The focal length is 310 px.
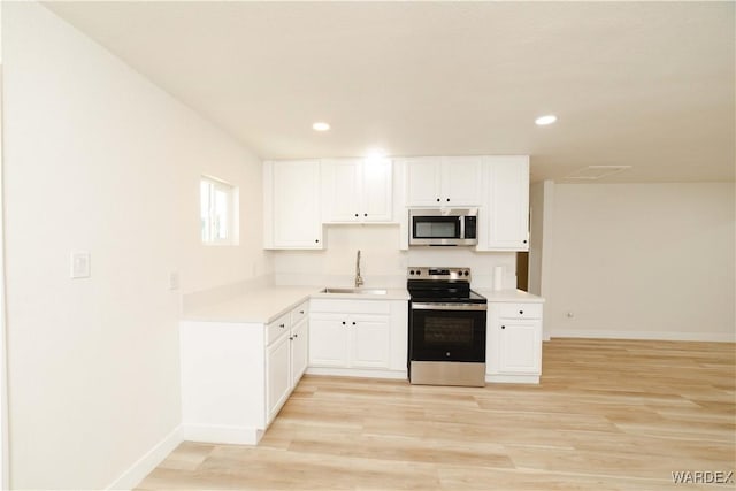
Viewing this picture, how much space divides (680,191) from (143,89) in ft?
22.1

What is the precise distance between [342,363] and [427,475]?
59.0 inches

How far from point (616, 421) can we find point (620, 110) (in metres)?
2.41

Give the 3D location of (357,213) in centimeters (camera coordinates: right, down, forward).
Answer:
(-12, -36, 352)

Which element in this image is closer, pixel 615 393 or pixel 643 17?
pixel 643 17

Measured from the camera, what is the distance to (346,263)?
3.89 metres

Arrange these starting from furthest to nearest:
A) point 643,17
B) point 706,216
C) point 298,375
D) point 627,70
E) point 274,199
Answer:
point 706,216 → point 274,199 → point 298,375 → point 627,70 → point 643,17

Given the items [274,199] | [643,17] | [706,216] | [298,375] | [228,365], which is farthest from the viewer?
[706,216]

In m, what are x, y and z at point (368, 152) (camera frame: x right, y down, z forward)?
(0.01, -0.98, 3.29)

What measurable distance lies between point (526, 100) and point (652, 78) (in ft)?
2.12

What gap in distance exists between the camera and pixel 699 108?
217 cm

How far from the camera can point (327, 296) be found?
3.26m

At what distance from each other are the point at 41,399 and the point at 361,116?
2333 mm

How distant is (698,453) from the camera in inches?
84.1

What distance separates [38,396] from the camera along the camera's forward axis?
1297mm

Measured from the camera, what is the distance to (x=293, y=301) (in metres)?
2.78

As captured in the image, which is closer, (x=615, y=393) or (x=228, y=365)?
(x=228, y=365)

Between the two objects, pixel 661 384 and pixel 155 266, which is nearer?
pixel 155 266

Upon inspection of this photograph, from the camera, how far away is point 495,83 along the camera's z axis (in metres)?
1.86

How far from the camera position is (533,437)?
2.29 m

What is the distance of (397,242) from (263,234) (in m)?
1.60

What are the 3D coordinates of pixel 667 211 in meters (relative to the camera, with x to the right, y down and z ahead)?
(4.58, -0.53, 4.76)

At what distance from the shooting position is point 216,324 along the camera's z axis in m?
2.18
